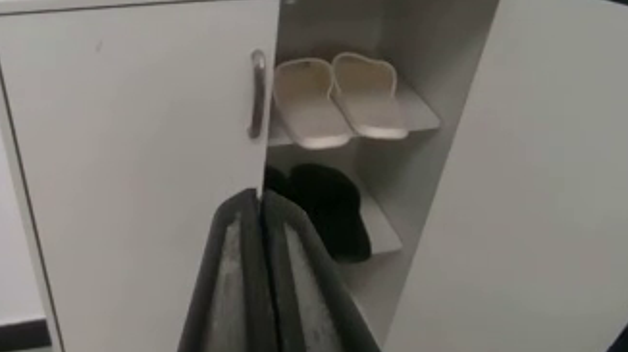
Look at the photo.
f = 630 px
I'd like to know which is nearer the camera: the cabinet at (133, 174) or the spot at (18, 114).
the spot at (18, 114)
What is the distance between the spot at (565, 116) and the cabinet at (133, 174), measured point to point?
501 millimeters
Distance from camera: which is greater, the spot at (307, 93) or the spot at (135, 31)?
the spot at (307, 93)
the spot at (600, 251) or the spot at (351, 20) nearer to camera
the spot at (600, 251)
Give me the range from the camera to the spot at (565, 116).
791 millimeters
